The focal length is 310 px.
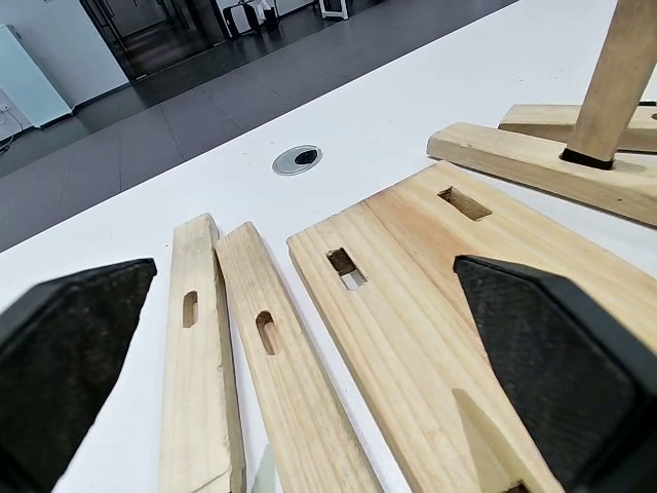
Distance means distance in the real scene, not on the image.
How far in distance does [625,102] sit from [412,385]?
0.678ft

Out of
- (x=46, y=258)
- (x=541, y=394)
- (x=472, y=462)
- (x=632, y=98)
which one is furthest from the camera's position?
(x=46, y=258)

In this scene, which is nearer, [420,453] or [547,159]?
[420,453]

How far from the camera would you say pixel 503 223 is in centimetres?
19.5

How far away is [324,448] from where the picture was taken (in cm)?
14.1

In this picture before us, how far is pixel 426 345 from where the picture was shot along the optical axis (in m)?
0.154

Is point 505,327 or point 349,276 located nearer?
point 505,327

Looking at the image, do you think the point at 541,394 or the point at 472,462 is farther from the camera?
the point at 472,462

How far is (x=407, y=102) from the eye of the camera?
0.402 meters

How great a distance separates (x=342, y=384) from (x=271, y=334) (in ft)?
0.181

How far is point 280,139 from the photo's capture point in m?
0.416

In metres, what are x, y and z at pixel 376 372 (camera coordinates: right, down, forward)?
(0.025, 0.055, 0.152)

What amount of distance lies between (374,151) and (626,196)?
0.218m

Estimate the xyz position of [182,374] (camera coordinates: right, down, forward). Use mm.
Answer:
(-85, 68, 185)

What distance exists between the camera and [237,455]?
150 millimetres

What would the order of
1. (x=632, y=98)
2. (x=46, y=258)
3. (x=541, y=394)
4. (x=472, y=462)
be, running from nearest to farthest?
(x=541, y=394)
(x=472, y=462)
(x=632, y=98)
(x=46, y=258)

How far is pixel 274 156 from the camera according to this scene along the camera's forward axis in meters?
0.391

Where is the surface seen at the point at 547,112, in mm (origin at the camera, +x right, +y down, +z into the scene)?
(200, -132, 279)

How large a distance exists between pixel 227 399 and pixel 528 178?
0.849ft

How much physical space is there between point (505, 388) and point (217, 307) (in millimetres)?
182

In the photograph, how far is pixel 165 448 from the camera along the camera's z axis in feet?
0.527

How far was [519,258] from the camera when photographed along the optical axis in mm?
175

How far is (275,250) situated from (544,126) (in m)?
0.256
